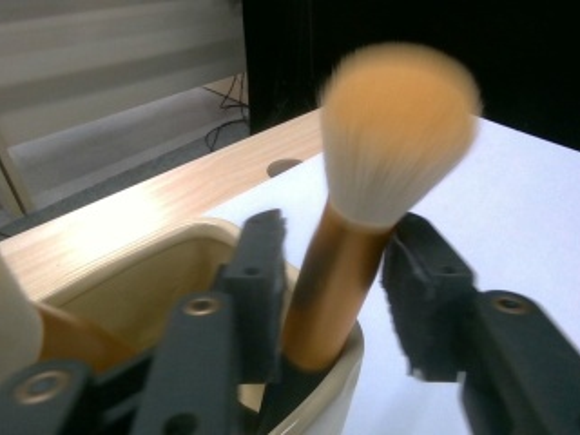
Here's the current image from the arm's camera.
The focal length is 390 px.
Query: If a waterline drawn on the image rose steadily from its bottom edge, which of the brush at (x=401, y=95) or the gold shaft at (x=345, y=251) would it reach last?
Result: the brush
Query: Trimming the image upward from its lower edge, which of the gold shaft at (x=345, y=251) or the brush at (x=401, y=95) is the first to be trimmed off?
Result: the gold shaft
